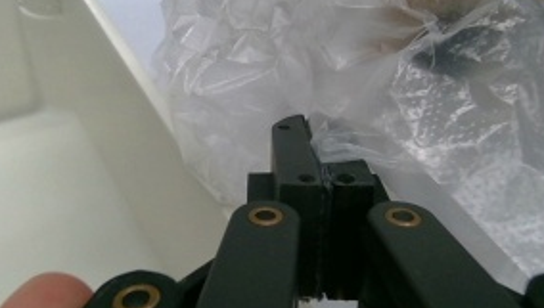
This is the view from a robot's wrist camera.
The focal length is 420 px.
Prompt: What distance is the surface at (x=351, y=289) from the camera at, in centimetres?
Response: 8.5 cm

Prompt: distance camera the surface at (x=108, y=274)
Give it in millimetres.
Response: 171 mm

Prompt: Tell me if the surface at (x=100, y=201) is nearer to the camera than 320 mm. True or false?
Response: True

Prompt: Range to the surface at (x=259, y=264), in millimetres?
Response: 62 mm

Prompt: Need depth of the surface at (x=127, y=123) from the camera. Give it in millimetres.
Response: 155 mm

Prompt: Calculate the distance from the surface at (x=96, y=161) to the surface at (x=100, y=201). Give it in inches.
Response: 0.9 in

